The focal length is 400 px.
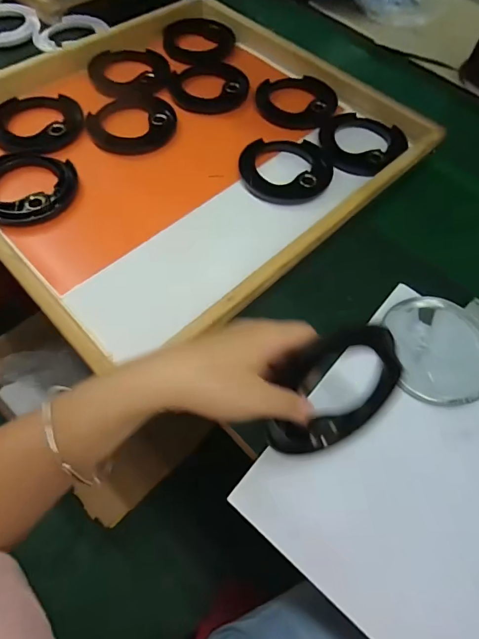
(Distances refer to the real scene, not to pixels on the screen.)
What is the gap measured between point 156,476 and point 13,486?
0.61 meters

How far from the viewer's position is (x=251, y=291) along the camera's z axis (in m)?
0.43

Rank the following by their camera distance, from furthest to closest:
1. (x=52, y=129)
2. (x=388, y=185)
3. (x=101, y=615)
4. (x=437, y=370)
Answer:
(x=101, y=615) > (x=52, y=129) > (x=388, y=185) > (x=437, y=370)

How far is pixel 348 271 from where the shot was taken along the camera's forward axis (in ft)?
1.58

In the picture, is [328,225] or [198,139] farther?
[198,139]

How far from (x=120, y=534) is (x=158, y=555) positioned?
0.356ft

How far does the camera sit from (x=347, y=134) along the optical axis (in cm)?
60.7

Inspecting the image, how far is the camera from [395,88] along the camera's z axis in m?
0.80

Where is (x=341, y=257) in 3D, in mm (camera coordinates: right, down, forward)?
(126, -77, 491)

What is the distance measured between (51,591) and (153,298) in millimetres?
823

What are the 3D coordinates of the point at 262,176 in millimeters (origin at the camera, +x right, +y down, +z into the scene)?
(32, -200, 553)

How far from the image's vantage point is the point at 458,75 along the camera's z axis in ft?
2.31

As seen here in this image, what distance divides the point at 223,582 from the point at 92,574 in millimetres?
315

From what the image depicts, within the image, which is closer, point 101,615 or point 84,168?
point 84,168

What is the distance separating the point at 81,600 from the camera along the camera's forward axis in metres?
0.89

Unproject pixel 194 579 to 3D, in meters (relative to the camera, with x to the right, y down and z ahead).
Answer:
(-0.101, 0.580, 0.880)

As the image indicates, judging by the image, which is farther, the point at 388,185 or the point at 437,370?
the point at 388,185

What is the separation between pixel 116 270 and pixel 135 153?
21.3 cm

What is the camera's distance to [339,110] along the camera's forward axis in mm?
643

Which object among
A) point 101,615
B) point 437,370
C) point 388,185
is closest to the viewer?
point 437,370

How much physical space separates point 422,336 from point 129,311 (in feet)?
1.14

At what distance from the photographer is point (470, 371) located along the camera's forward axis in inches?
16.98

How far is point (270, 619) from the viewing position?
0.44m
